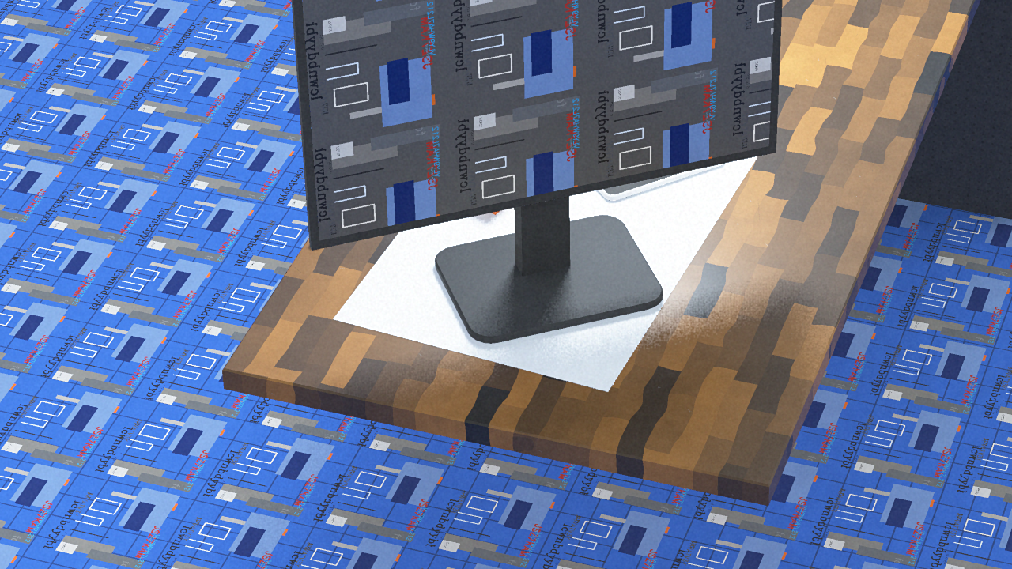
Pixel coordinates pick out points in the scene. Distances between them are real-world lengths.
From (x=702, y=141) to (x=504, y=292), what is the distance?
268 mm

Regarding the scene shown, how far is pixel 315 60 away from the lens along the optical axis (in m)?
3.147

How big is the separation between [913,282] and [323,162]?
1641 millimetres

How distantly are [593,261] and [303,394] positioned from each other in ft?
1.196

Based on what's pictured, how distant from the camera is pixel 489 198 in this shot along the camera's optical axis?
130.79 inches

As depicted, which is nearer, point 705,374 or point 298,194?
point 705,374

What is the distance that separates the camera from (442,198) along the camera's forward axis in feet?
10.833

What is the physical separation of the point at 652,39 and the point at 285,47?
199.2cm

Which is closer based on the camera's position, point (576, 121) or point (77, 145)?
point (576, 121)

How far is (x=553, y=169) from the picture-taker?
3.326 meters

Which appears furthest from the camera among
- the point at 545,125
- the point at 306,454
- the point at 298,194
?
the point at 298,194

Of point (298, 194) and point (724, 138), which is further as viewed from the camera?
point (298, 194)

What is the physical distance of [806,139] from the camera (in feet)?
11.883

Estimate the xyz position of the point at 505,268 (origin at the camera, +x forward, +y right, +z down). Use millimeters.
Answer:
(3425, 0, -18)

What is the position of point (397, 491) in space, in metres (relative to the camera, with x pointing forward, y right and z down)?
(4.315, -0.150, 0.284)

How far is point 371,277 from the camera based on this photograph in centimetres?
343.3

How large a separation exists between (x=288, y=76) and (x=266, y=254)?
47.6 cm

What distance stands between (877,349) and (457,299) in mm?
1296

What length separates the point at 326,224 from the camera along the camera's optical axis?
3.273 m

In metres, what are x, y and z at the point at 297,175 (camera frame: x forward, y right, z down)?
(4.902, -0.326, -0.171)

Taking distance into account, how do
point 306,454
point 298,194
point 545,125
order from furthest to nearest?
point 298,194 → point 306,454 → point 545,125

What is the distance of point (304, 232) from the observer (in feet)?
15.695

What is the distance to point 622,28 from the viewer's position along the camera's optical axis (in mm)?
3244
